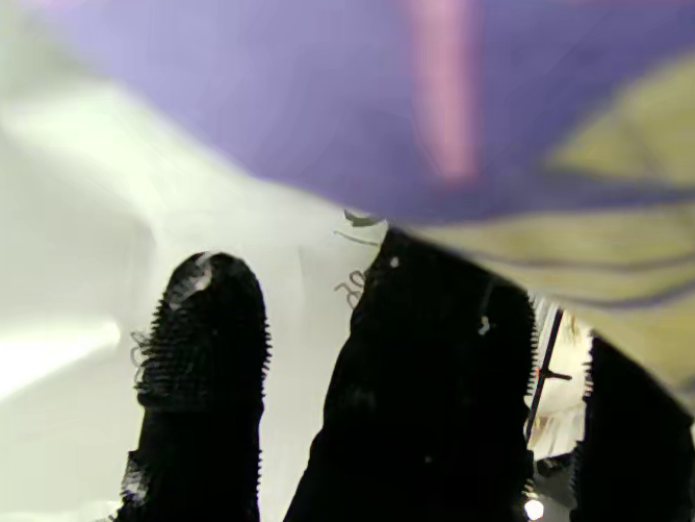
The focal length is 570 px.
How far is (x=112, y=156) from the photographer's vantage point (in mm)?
660

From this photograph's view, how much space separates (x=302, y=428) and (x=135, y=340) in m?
0.27

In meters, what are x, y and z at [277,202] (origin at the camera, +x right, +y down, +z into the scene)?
(-0.094, -0.081, 0.830)

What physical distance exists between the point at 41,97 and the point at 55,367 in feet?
0.88

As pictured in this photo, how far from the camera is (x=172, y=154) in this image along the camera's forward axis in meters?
0.70

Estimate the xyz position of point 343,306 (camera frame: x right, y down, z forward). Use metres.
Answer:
(-0.002, 0.073, 0.909)

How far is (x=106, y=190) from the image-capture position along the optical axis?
663 millimetres

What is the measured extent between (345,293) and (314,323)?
7.2 cm

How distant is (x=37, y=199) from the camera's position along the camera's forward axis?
605 mm

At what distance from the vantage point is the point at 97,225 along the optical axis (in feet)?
2.16

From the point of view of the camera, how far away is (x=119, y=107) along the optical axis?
64.9cm

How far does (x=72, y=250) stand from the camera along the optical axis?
2.098 feet

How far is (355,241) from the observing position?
92.4cm

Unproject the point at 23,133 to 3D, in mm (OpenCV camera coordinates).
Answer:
(-301, -119, 592)

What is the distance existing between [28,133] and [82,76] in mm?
77

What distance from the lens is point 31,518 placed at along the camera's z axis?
0.61 meters

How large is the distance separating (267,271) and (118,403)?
0.835 ft
